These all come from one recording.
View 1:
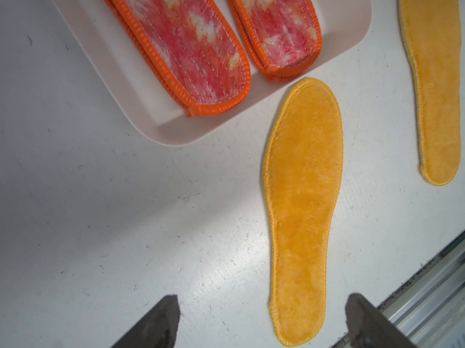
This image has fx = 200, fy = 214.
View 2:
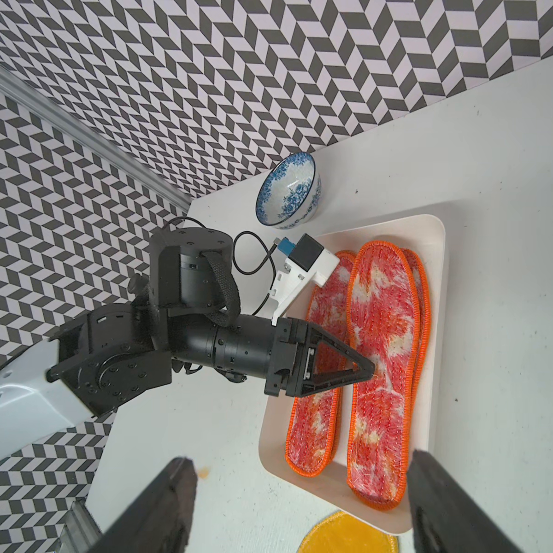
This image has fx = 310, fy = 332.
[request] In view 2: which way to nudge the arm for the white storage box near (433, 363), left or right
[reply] right
